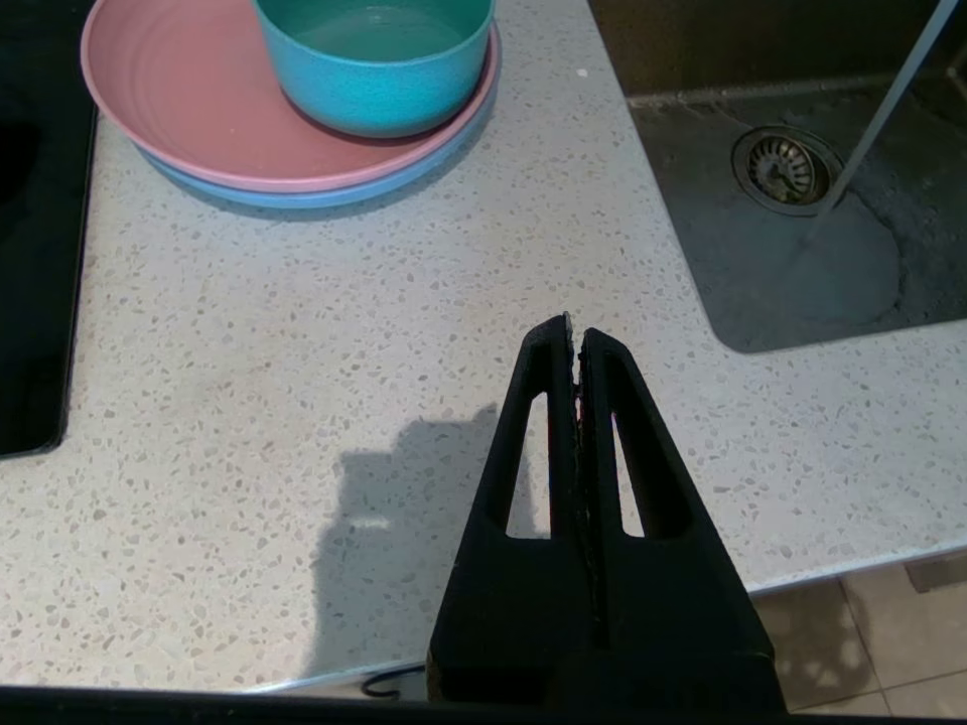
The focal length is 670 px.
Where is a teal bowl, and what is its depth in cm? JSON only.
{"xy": [385, 87], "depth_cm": 29.6}
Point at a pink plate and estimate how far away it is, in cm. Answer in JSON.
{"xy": [178, 77], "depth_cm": 34.0}
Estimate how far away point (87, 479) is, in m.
0.267
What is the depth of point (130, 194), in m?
0.329
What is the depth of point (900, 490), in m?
0.298
